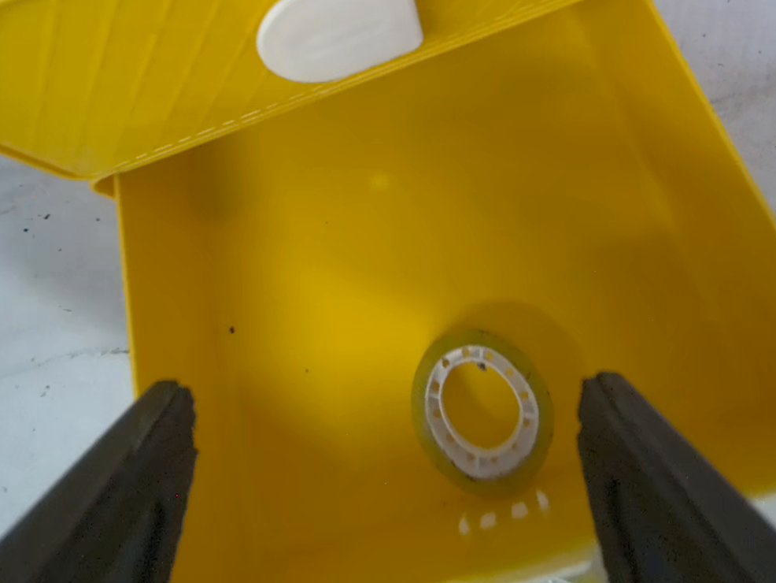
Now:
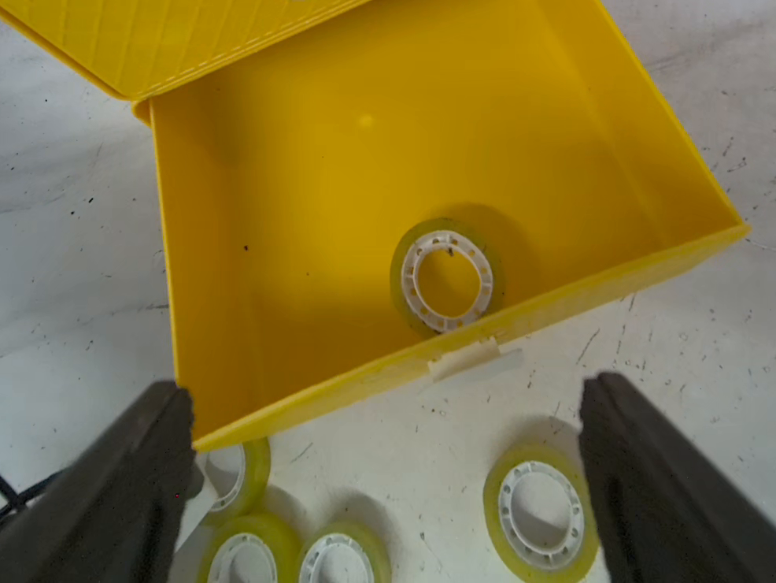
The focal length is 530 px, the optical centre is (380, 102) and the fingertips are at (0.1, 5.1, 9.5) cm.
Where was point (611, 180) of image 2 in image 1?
[676, 284]
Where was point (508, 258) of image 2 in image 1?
[557, 387]
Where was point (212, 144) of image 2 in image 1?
[193, 197]
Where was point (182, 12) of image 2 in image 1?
[157, 90]
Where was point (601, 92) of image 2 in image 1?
[670, 174]
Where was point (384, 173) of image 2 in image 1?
[402, 253]
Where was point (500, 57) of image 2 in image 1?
[546, 115]
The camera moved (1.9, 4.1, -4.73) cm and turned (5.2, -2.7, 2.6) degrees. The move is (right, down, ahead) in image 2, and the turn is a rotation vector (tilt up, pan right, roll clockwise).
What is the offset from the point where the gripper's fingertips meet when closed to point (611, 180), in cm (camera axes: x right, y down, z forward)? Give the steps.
In image 1: (676, 284)
Lens distortion: small
With the camera's turn undone = (676, 284) rotated by (-5.2, 2.7, -2.6) degrees = (731, 331)
Parallax in y = 331 - 180 = 151 px
Pixels from centre = 331 - 102 = 229 px
Depth = (focal length * move down - pixels from centre * move ahead) / parallax = (530 * 4.1 - 229 * (-4.73)) / 151 = (2173 - (-1083.17)) / 151 = 3256.17 / 151 = 21.6 cm
Right of the camera ~ 9.4 cm
Down from the camera ~ 3.0 cm
Offset = (right, down, depth) - fingertips = (9.4, 3.0, 21.6) - (0.1, 5.1, 9.5) = (9.3, -2.1, 12.1) cm
Is that point where the fingertips would close? no
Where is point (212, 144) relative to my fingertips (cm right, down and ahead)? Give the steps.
In image 1: (193, 197)
Lens distortion: small
With the camera's turn undone = (193, 197) rotated by (-5.2, 2.7, -2.6) degrees = (223, 254)
Parallax in y = 254 - 144 = 110 px
Pixels from centre = 254 - 102 = 152 px
Depth = (focal length * move down - pixels from centre * move ahead) / parallax = (530 * 4.1 - 152 * (-4.73)) / 110 = (2173 - (-718.96)) / 110 = 2891.96 / 110 = 26.3 cm
Right of the camera = (x - centre x) * depth / focal length = (212 - 380) * 26.3 / 530 = -8.3 cm
Down from the camera = (y - centre y) * depth / focal length = (144 - 102) * 26.3 / 530 = 2.1 cm
Offset = (right, down, depth) - fingertips = (-8.3, 2.1, 26.3) - (0.1, 5.1, 9.5) = (-8.4, -3.0, 16.8) cm
Is that point where the fingertips would close? no
